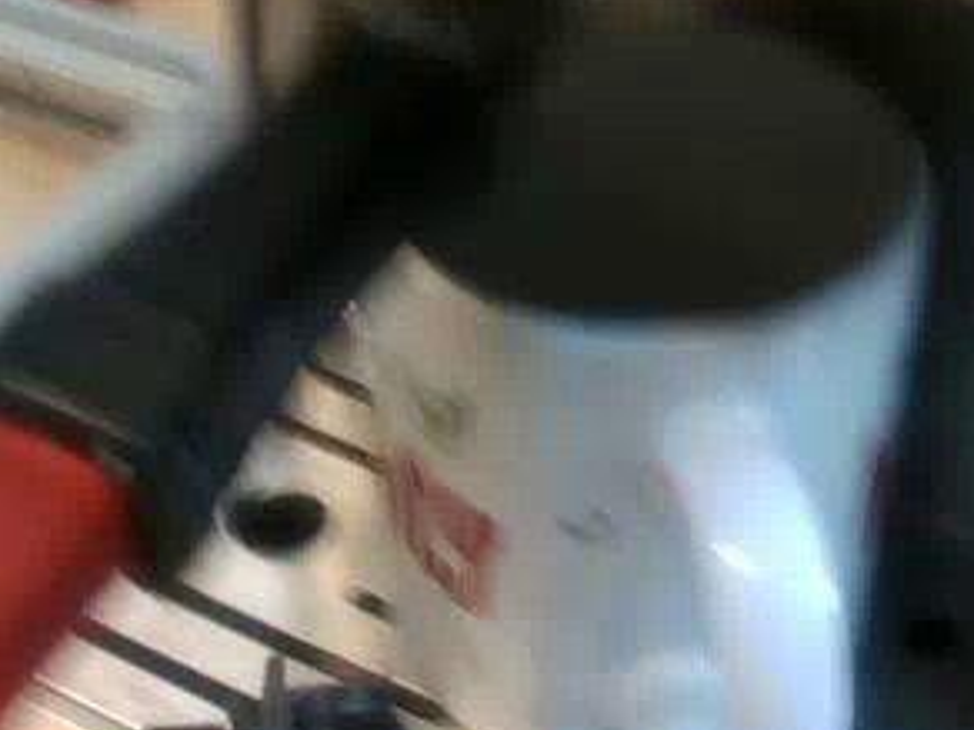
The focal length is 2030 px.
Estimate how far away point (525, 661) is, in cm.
30.4
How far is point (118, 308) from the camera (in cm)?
21.0
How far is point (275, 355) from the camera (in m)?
0.220
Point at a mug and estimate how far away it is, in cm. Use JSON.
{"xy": [635, 365], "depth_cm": 26.8}
